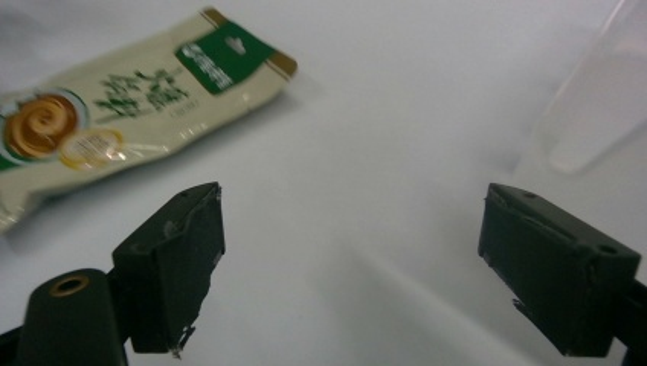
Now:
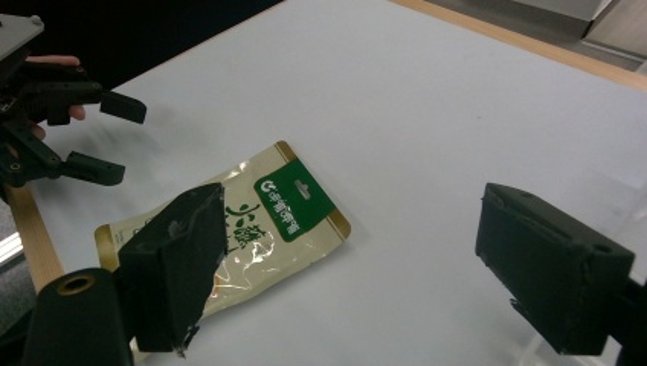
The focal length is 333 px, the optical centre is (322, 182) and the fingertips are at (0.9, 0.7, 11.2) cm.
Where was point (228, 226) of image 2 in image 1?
[141, 92]
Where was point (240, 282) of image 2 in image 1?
[154, 143]
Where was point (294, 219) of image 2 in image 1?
[225, 74]
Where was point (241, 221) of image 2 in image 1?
[157, 85]
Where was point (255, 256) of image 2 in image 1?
[175, 117]
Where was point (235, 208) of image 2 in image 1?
[149, 74]
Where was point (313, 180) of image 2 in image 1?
[248, 34]
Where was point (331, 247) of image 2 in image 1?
[274, 90]
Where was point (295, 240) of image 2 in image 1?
[226, 94]
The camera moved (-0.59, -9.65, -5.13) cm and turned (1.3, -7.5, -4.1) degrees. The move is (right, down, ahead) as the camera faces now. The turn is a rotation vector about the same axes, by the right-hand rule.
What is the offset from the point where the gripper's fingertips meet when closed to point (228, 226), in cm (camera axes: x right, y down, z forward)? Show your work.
Same point in image 1: (141, 92)
Lens distortion: small
Without the rotation = (141, 92) rotated by (-1.3, 7.5, 4.1) degrees = (201, 95)
Shift in y = 95 - 226 = -131 px
Pixels from centre = 95 - 182 = -87 px
Depth = (focal length * move down - pixels from centre * move ahead) / shift = (333 * (-9.65) - (-87) * (-5.13)) / (-131) = (-3213.45 - 446.31) / (-131) = -3659.76 / (-131) = 27.9 cm
Right of the camera = (x - centre x) * depth / focal length = (228 - 322) * 27.9 / 333 = -7.9 cm
Down from the camera = (y - centre y) * depth / focal length = (226 - 182) * 27.9 / 333 = 3.7 cm
Offset = (right, down, depth) - fingertips = (-7.9, 3.7, 27.9) - (0.9, 0.7, 11.2) = (-8.8, 3.0, 16.7) cm
Would closing now pinch that exact spot? no
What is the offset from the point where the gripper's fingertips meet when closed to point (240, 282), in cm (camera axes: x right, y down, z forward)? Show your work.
Same point in image 1: (154, 143)
Lens distortion: small
Without the rotation = (154, 143) rotated by (-1.3, 7.5, 4.1) degrees = (209, 143)
Shift in y = 143 - 282 = -139 px
Pixels from centre = 143 - 182 = -39 px
Depth = (focal length * move down - pixels from centre * move ahead) / shift = (333 * (-9.65) - (-39) * (-5.13)) / (-139) = (-3213.45 - 200.07) / (-139) = -3413.52 / (-139) = 24.6 cm
Right of the camera = (x - centre x) * depth / focal length = (240 - 322) * 24.6 / 333 = -6.1 cm
Down from the camera = (y - centre y) * depth / focal length = (282 - 182) * 24.6 / 333 = 7.4 cm
Offset = (right, down, depth) - fingertips = (-6.1, 7.4, 24.6) - (0.9, 0.7, 11.2) = (-7.0, 6.7, 13.4) cm
Would closing now pinch that exact spot? no
